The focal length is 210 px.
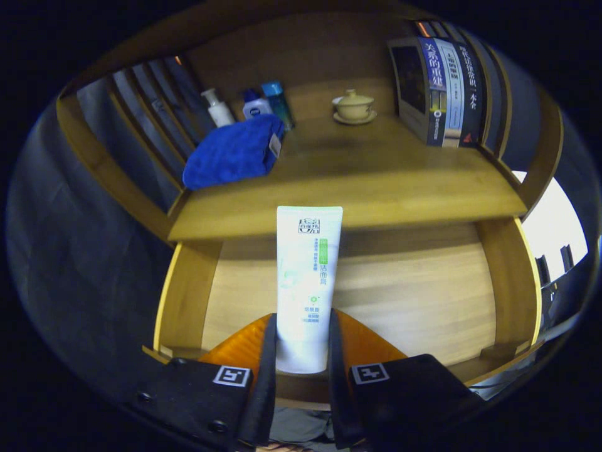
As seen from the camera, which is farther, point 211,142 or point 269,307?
point 211,142

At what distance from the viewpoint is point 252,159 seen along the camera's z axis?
11.67 inches

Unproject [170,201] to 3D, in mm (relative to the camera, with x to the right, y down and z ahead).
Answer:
(-248, -57, 332)

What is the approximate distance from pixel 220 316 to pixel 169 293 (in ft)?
0.360

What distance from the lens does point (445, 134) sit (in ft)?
0.827

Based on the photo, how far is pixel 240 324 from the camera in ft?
0.956

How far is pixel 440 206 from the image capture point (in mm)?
209

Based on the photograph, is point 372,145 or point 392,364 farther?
point 372,145

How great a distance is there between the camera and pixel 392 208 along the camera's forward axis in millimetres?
226

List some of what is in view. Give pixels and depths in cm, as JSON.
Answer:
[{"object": "folded blue towel", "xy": [235, 152], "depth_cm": 30.8}, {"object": "white tube", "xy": [306, 283], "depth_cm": 11.6}, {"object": "wooden countertop", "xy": [361, 182], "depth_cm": 26.7}, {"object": "white pump bottle", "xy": [219, 108], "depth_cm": 38.1}, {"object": "pulled-out wooden drawer", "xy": [398, 301], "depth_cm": 25.5}, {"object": "lidded tea cup", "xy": [354, 105], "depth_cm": 32.8}]

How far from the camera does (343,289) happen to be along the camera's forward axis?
11.31 inches

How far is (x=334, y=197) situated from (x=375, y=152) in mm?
134

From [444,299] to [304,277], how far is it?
0.258 m

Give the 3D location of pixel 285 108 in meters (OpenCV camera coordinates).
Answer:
(-0.036, -0.299, 0.386)

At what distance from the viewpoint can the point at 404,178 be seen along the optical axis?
251 mm

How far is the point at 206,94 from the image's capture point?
339 mm

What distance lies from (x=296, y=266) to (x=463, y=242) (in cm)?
32.3
